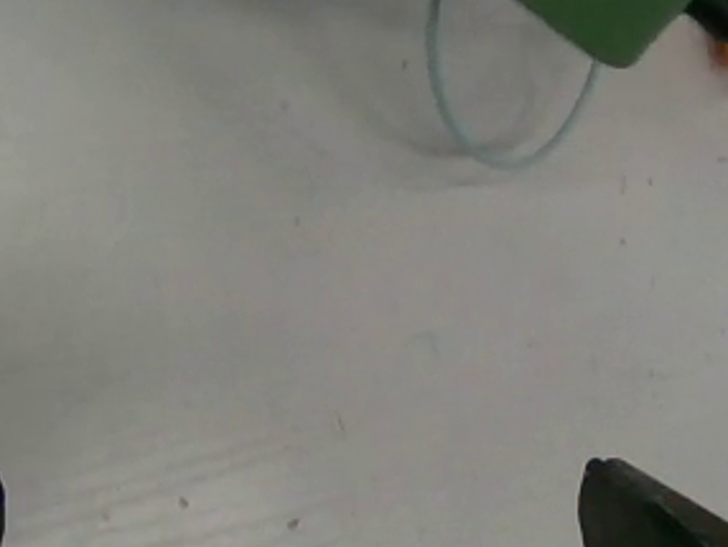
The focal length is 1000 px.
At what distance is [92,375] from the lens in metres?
0.230

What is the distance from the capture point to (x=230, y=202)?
0.255 m

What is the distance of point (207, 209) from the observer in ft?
0.821

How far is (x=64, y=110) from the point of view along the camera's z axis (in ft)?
0.753

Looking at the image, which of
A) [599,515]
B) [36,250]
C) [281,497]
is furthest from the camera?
[281,497]

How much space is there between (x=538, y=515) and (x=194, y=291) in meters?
0.139

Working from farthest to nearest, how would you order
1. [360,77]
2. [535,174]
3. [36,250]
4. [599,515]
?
[535,174] → [360,77] → [36,250] → [599,515]

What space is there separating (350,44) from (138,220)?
0.272 ft

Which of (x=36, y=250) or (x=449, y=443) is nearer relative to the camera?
(x=36, y=250)

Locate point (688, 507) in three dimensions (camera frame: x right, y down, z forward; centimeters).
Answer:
(4.0, 2.9, 12.1)

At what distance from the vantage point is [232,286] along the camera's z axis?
0.830ft

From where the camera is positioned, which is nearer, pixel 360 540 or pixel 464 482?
pixel 360 540

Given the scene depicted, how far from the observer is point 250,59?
0.261 meters

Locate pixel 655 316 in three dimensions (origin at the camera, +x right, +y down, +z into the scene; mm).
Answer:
(104, 16, 356)

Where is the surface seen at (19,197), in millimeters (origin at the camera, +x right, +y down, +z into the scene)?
(-78, -17, 222)

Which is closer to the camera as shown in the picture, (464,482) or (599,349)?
(464,482)

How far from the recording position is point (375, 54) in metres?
0.286

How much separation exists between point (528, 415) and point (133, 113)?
15.6 centimetres

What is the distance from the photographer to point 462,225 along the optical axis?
0.302 m

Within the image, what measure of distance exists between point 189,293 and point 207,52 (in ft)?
0.202

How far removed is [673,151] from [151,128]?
0.207 meters

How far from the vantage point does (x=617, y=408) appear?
340 mm
